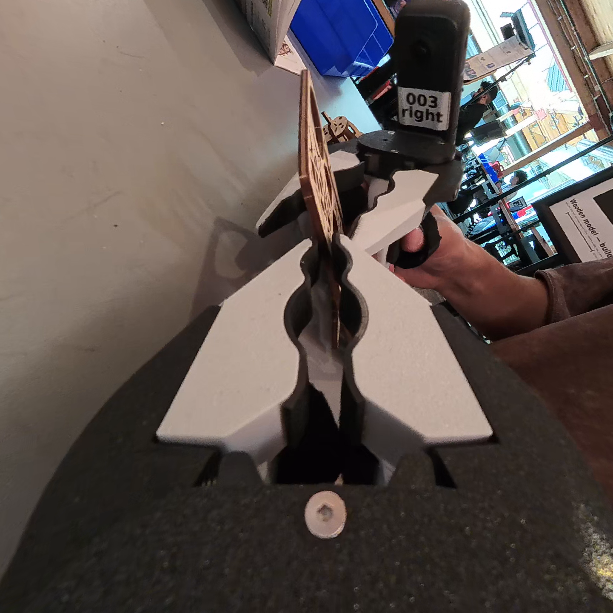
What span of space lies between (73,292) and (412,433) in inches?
4.68

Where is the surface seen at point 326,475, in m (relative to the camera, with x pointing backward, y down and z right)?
(-0.177, 0.082, 0.011)

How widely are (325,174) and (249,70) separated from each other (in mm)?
236

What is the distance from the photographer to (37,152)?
0.433ft

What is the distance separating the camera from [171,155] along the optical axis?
7.24 inches

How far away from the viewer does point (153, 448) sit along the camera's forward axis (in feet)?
0.22

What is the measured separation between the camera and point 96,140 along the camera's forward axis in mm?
153

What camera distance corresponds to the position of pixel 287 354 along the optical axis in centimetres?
8.3

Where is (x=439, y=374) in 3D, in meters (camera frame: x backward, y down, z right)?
(-0.076, 0.015, 0.030)

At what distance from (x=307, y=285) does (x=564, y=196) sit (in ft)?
2.46

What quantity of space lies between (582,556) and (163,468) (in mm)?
66

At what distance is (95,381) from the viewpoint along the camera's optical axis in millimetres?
119

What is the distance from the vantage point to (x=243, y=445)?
0.222 ft

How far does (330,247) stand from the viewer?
0.13m

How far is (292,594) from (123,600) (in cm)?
2.1

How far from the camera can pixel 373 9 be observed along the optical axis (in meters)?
0.55

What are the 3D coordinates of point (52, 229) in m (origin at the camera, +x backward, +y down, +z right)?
(-0.126, -0.028, -0.089)
